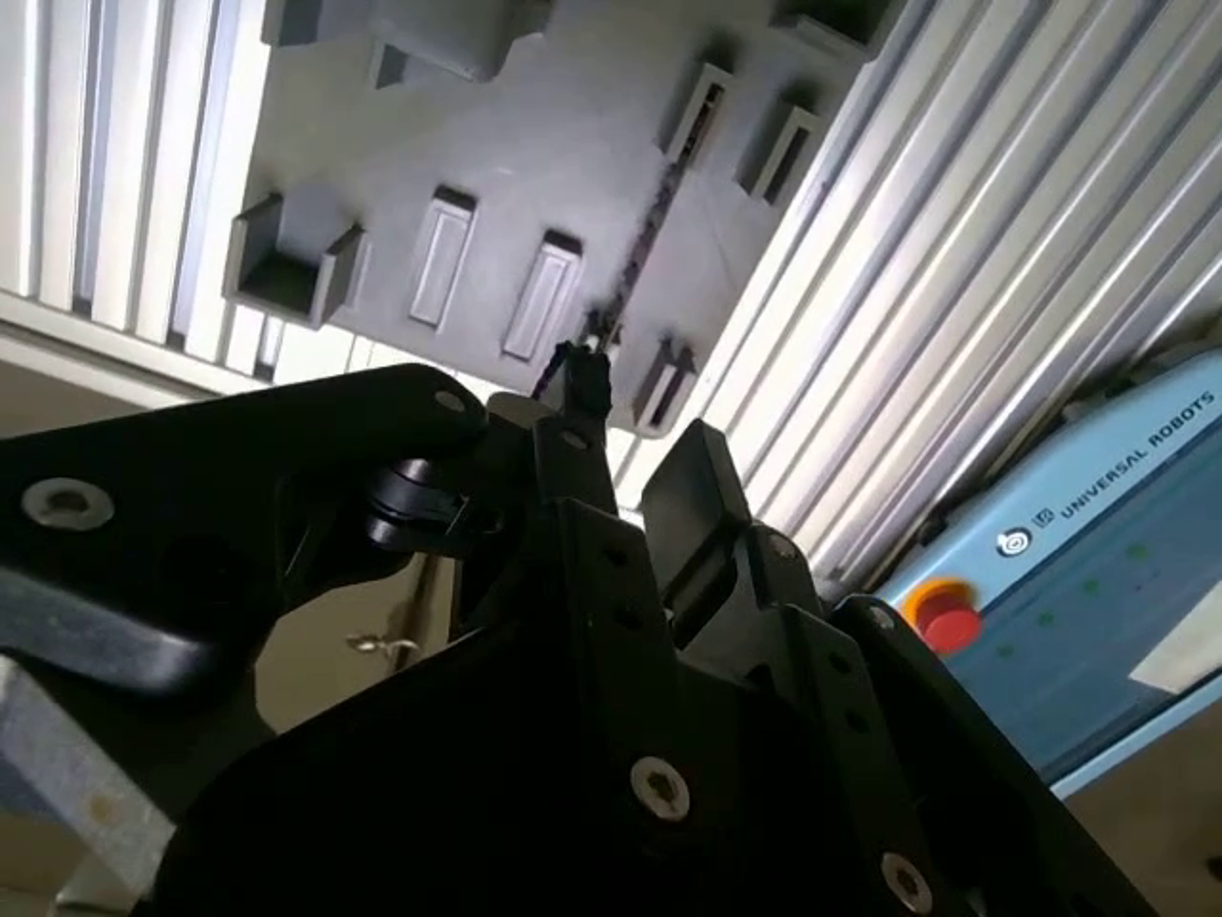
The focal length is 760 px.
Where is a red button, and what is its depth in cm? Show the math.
Pixel: (948, 621)
Endpoints: (930, 594), (965, 647)
Size in the image = √((965 − 930)² + (647 − 594)²) = 64 px
Physical size ≈ 3.0 cm
Distance from the camera = focal length × physical size / size in the image = 760 × 3.0 / 64 = 35.6 cm
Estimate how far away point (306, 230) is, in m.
0.312
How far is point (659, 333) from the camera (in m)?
0.339
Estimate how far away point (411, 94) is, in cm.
28.6
